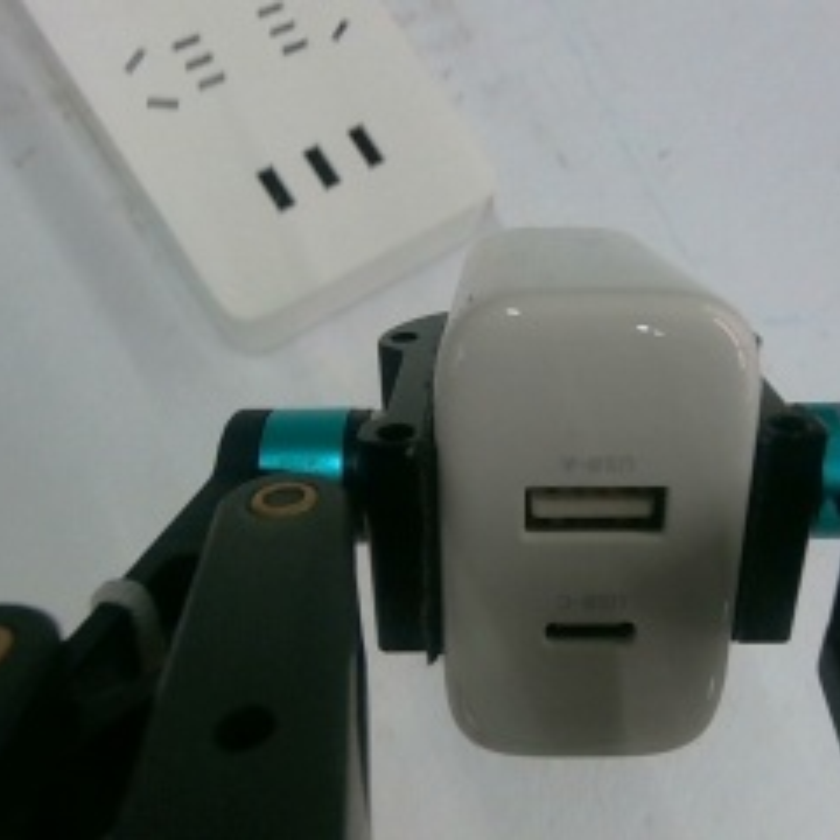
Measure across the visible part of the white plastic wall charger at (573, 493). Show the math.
Real span ~ 3.4 cm
Opposite edges: (439, 493), (747, 493)
Apparent span = 747 - 439 = 308 px
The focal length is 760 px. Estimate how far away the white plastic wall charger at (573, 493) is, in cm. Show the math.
Distance = focal length * real span / apparent span = 760 * 3.4 / 308 = 8.4 cm
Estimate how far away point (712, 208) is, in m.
0.273
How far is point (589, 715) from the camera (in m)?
0.093
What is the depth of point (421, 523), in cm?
8.7
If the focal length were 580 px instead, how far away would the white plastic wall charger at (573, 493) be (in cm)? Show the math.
Distance = focal length * real span / apparent span = 580 * 3.4 / 308 = 6.4 cm
